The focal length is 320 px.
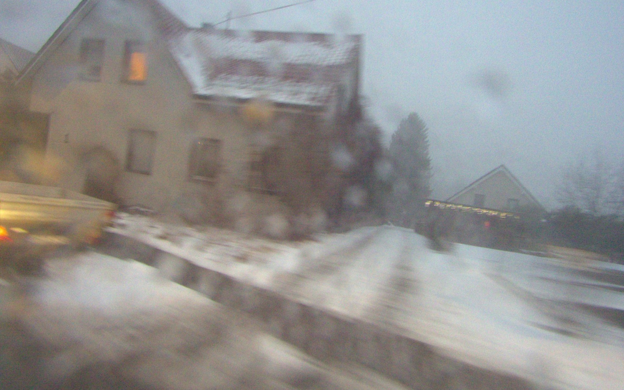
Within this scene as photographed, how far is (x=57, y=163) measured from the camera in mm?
12272

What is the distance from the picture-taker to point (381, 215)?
34.6 meters

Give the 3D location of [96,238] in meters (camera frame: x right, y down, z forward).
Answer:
(-3.89, 0.59, 5.75)

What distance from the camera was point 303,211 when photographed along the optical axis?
9609 mm

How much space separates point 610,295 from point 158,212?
13.3 m

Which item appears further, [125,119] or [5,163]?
[5,163]

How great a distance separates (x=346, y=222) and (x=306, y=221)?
4031 millimetres

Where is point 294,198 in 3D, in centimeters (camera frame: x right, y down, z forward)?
(-54, -16, 940)

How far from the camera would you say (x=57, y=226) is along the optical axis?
17.3ft

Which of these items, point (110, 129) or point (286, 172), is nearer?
point (286, 172)

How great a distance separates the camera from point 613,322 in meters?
5.54

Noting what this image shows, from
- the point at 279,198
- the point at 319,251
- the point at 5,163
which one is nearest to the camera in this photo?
the point at 319,251

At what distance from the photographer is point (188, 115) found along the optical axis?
1086 cm

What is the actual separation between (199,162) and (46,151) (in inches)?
300

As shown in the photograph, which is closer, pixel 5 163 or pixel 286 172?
pixel 286 172

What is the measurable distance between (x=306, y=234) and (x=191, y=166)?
4607 mm

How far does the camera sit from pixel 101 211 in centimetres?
571

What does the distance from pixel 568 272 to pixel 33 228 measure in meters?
7.52

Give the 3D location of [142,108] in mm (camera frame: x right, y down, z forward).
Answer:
(-6011, -3229, 11304)

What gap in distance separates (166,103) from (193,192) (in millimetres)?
3175

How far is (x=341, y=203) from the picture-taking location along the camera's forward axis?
14.4 meters

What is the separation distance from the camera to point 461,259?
10.3m

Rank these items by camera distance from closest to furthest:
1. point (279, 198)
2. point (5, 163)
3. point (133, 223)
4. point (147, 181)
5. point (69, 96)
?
point (133, 223)
point (279, 198)
point (147, 181)
point (69, 96)
point (5, 163)
